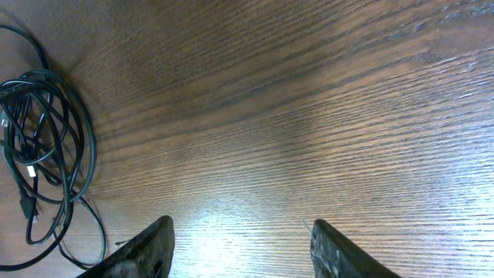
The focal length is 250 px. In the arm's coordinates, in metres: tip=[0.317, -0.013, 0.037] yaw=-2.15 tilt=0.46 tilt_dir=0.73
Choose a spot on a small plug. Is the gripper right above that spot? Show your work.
Small plug: pixel (26, 201)
Spot straight below the gripper: (283, 178)
Error right in the picture ≈ -0.302 m
Error up in the picture ≈ -0.095 m
Picture right, in the arm's axes = (cos(yaw), sin(yaw)) = (cos(-2.15), sin(-2.15)) = (-0.547, -0.837)
Picture up, in the arm's axes = (-sin(yaw), cos(yaw)) = (0.837, -0.547)
Move = error right × picture right + error up × picture up = -0.302 × (-0.547, -0.837) + (-0.095) × (0.837, -0.547) = (0.086, 0.305) m
Goal = tip + move = (0.317, -0.013) + (0.086, 0.305) = (0.403, 0.292) m
Length of the move = √(0.086² + 0.305²) = 0.317 m
Lined up (within 0.02 m)? 0.317 ≥ 0.02, so no
